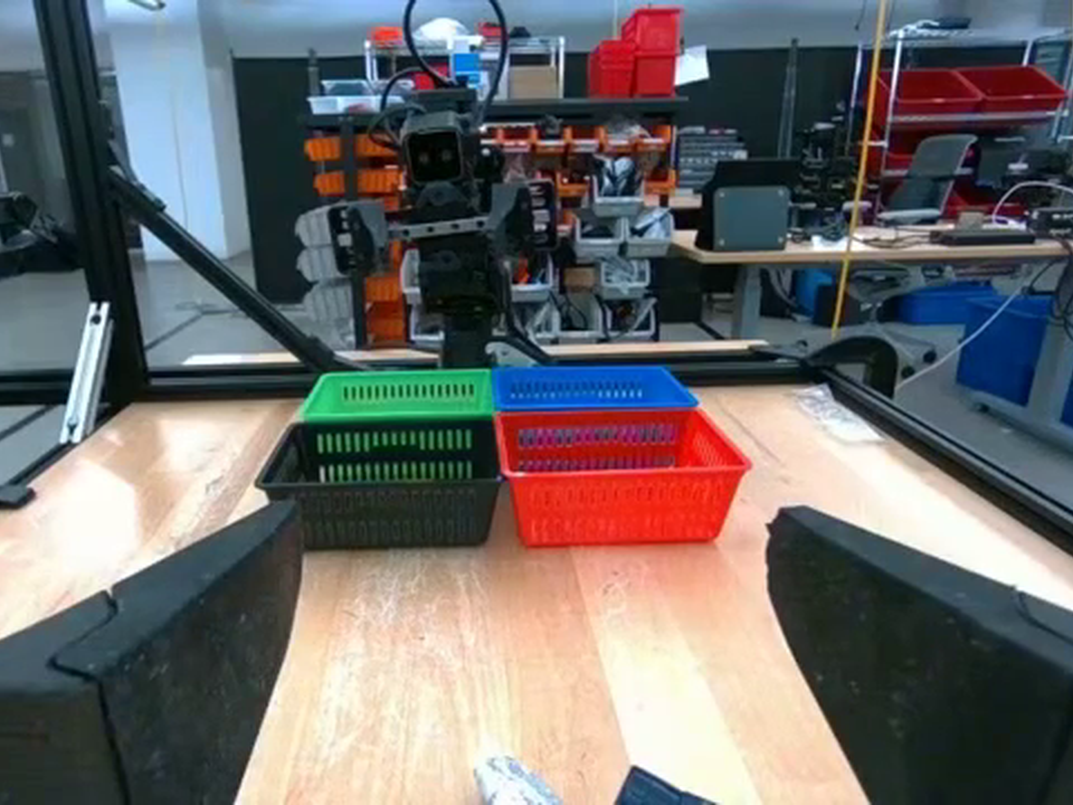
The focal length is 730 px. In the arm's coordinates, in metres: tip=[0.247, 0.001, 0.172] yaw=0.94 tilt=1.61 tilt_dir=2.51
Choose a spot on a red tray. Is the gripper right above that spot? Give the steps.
Red tray: at (622, 477)
Spot straight below the gripper: below the picture
Offset right in the picture: about 0.079 m
Offset up in the picture: about 0.298 m
Picture right, in the arm's axes = (cos(yaw), sin(yaw)) = (cos(0.94), sin(0.94)) = (0.590, 0.808)
Picture up, in the arm's axes = (-sin(yaw), cos(yaw)) = (-0.808, 0.590)
Move = offset right * picture right + offset up * picture up = 0.079 * (0.590, 0.808) + 0.298 * (-0.808, 0.590) = (-0.194, 0.240) m
Target = tip + move = (0.247, 0.001) + (-0.194, 0.240) = (0.053, 0.241) m
Length of the move = sqrt((-0.194)^2 + 0.240^2) = 0.309 m
Lined up (within 0.02 m)? 0.309 >= 0.02, so no
